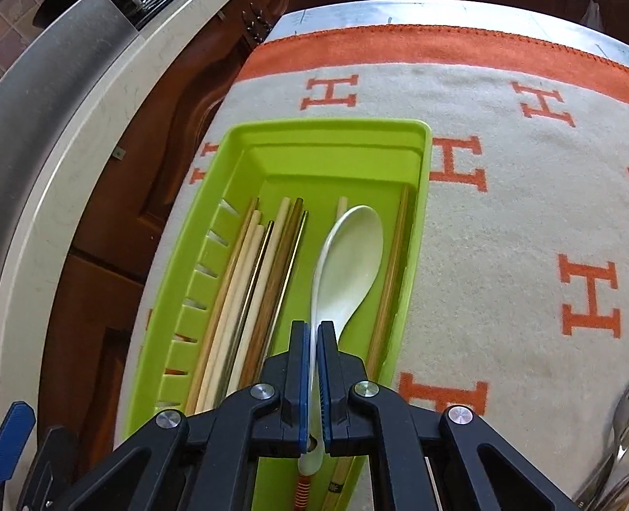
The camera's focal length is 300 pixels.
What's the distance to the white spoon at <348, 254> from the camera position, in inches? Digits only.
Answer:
5.7
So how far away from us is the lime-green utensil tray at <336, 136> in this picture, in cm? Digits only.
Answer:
15.1
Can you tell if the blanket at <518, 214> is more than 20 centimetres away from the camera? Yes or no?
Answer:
No.
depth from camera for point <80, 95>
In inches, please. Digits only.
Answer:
7.3
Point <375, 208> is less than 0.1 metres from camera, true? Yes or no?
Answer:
No.
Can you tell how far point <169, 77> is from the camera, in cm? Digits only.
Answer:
24.3
